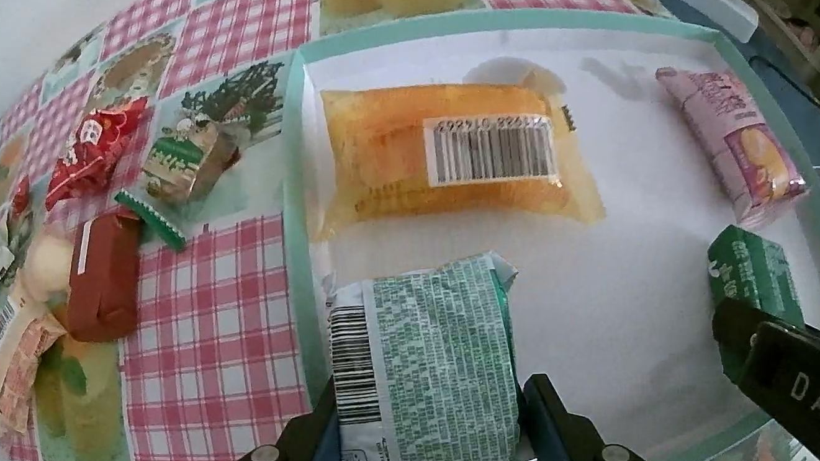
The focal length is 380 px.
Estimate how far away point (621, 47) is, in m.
0.196
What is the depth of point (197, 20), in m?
0.223
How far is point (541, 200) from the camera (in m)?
0.139
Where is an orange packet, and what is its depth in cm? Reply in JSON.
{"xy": [457, 155], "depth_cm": 12.7}
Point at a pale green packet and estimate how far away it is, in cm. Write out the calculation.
Pixel: (439, 361)
Edges: (335, 386), (515, 365)
Apparent size = √((515 − 335)² + (386 − 365)²) = 181 px
Actual size ≈ 4.9 cm
Distance = focal length × actual size / apparent size = 380 × 4.9 / 181 = 10.3 cm
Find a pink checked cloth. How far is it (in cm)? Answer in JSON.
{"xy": [215, 305], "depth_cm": 15.7}
